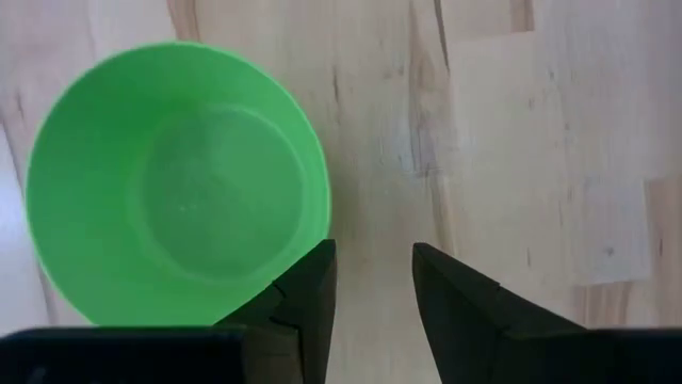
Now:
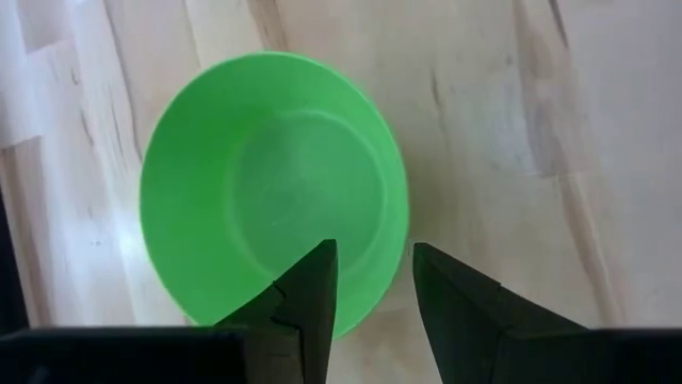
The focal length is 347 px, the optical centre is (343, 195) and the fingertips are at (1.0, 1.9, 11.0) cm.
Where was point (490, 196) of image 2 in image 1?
[374, 191]
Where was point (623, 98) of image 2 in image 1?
[484, 119]
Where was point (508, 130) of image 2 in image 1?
[395, 133]
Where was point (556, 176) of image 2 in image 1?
[429, 177]
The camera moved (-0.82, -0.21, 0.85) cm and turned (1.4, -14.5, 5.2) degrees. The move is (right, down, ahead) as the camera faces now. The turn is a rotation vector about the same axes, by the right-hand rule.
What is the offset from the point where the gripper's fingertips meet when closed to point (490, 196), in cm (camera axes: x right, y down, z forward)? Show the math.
Match in image 1: (374, 191)
Lens distortion: small
Without the rotation = (374, 191) rotated by (-1.4, 14.5, -5.2) degrees = (466, 192)
Parallax in x = 466 − 490 = -24 px
Pixels from centre = 466 − 343 = 123 px
Depth = (focal length × move right − pixels from centre × move ahead) ÷ parallax = (347 × (-0.82) − 123 × 0.85) ÷ (-24) = (-284.54 − 104.55) ÷ (-24) = -389.09 ÷ (-24) = 16.2 cm
Right of the camera = (x − centre x) × depth ÷ focal length = (490 − 343) × 16.2 ÷ 347 = 6.9 cm
Down from the camera = (y − centre y) × depth ÷ focal length = (196 − 195) × 16.2 ÷ 347 = 0.0 cm
From the fingertips = (right, down, depth) − fingertips = (6.9, 0.0, 16.2) − (1.0, 1.9, 11.0) = (5.9, -1.9, 5.2) cm
Would closing now pinch that exact spot? no
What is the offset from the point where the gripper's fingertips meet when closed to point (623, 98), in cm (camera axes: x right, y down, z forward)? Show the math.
Match in image 1: (484, 119)
Lens distortion: small, but the point shifts too little to triangulate reliably
Depth by eye ≈ 13.7 cm
Right of the camera ≈ 11.2 cm
Down from the camera ≈ -3.9 cm
From the fingertips = (right, down, depth) − fingertips = (11.2, -3.9, 13.7) − (1.0, 1.9, 11.0) = (10.2, -5.8, 2.7) cm
Would closing now pinch that exact spot? no
